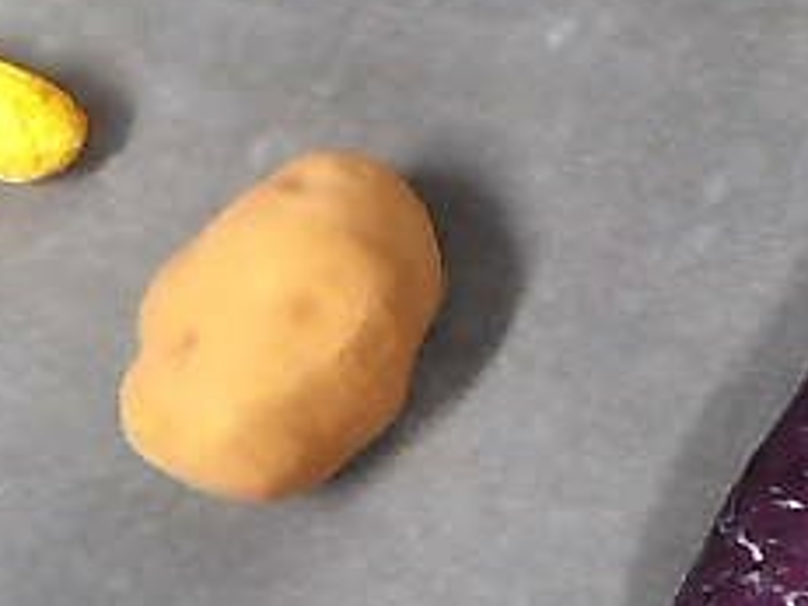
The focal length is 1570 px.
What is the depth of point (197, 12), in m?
0.484
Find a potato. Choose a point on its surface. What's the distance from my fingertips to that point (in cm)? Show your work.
Where the fingertips would meet: pixel (282, 587), depth ≈ 13.4 cm
Potato: pixel (281, 331), depth ≈ 36.3 cm
Forward = object depth - fingertip depth = 36.3 - 13.4 = 22.9 cm
Right of the fingertips ≈ 0.0 cm
Down from the fingertips ≈ -1.5 cm
Distance = √(forward² + right² + down²) = √(22.9² + 0.0² + (-1.5)²) = 22.9 cm
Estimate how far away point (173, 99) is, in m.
0.476
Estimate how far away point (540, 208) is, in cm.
40.5
